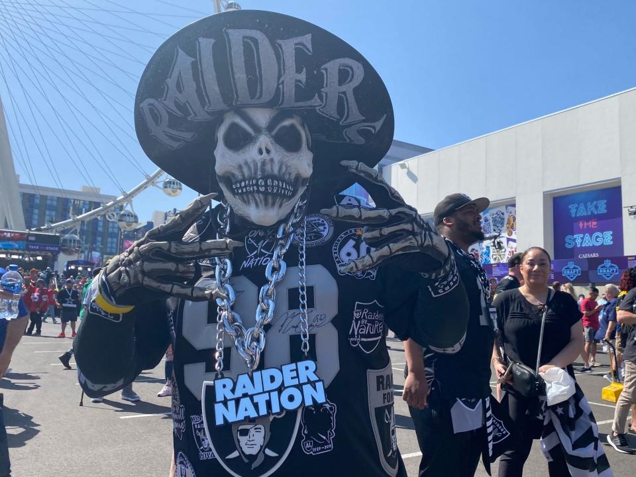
Work out which of the black baseball cap at pixel column 456, row 205 and the skull mask at pixel column 263, row 162 is closer to the camera. Answer: the skull mask
Work out which of the skeleton hand glove at pixel column 162, row 262 and point column 519, row 296 is closer to the camera. Answer: the skeleton hand glove at pixel column 162, row 262
Distance of the black baseball cap at pixel column 456, row 205 relative to the skeleton hand glove at pixel column 162, row 262? Answer: ~6.0 ft
So is point column 368, row 102 further from the camera than 4 ft, would you say? True or false? Answer: true
Depth estimate for point column 181, row 270, please. Answer: ~6.1 ft
Straight-line distance, the skull mask at pixel column 263, row 162 to point column 368, row 102? Answer: ~1.0 ft
Distance of point column 425, row 262 from the lens? Answer: ~6.2 ft
